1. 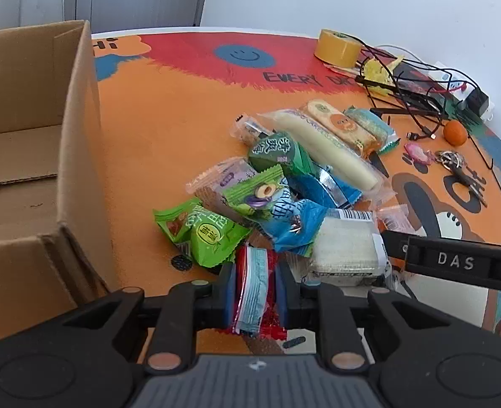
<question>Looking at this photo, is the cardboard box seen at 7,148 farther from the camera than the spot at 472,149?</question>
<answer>No.</answer>
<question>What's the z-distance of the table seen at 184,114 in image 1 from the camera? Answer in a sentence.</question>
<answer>The picture puts the table seen at 184,114 in image 1 at a depth of 30.1 centimeters.</answer>
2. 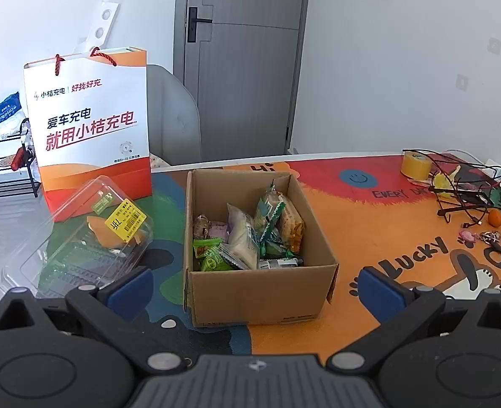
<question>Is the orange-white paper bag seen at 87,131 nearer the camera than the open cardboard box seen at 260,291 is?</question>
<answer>No.</answer>
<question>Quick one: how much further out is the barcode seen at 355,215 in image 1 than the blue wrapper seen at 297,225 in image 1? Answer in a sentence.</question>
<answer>The depth of the barcode seen at 355,215 in image 1 minus the depth of the blue wrapper seen at 297,225 in image 1 comes out to 3.2 centimeters.</answer>
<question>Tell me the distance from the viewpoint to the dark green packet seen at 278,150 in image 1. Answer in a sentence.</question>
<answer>The dark green packet seen at 278,150 in image 1 appears at a camera distance of 23.3 centimeters.</answer>
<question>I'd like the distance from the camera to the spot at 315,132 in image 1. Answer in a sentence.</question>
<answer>The distance between the lens and the spot at 315,132 in image 1 is 26.9 centimeters.</answer>
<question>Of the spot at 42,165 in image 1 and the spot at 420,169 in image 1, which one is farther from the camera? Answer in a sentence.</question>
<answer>Of the spot at 420,169 in image 1 and the spot at 42,165 in image 1, the more remote from the camera is the spot at 420,169 in image 1.</answer>
